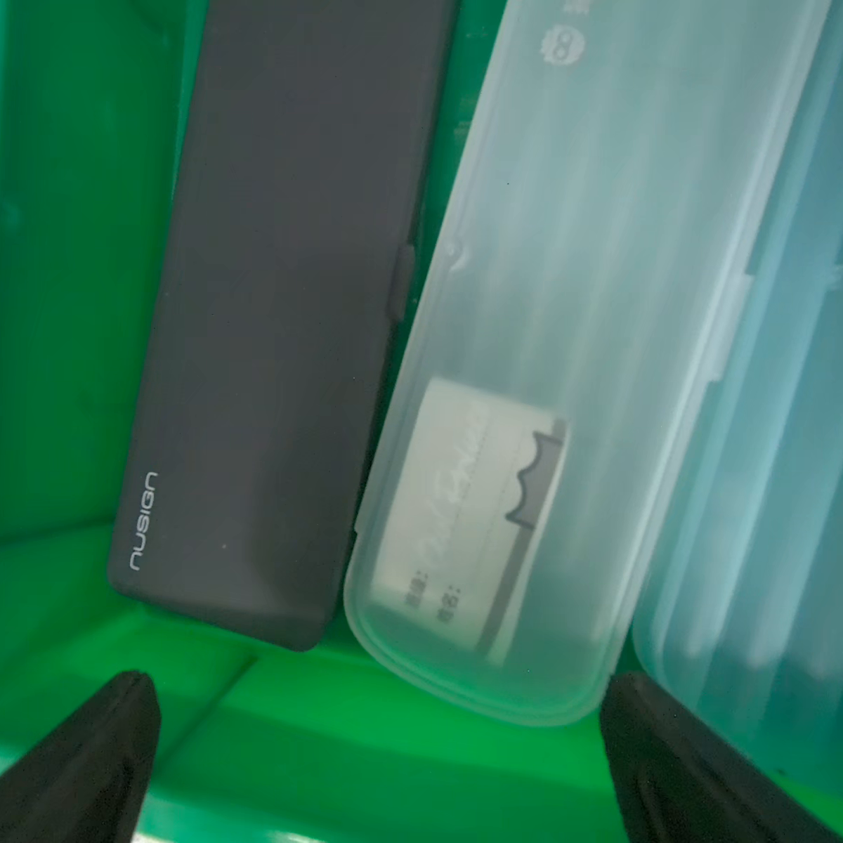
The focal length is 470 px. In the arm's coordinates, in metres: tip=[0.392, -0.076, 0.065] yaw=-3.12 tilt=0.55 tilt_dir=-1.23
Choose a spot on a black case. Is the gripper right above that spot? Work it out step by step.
Black case: pixel (310, 127)
Spot straight below the gripper: (405, 627)
Offset right in the picture ~ -0.023 m
Offset up in the picture ~ 0.129 m
Picture right, in the arm's axes = (cos(yaw), sin(yaw)) = (cos(-3.12), sin(-3.12)) = (-1.000, -0.022)
Picture up, in the arm's axes = (-sin(yaw), cos(yaw)) = (0.022, -1.000)
Move = offset right * picture right + offset up * picture up = -0.023 * (-1.000, -0.022) + 0.129 * (0.022, -1.000) = (0.026, -0.128) m
Target = tip + move = (0.392, -0.076) + (0.026, -0.128) = (0.418, -0.204) m
Distance to move = sqrt(0.026**2 + (-0.128)**2) = 0.131 m
Lined up (within 0.02 m)? 0.131 >= 0.02, so no
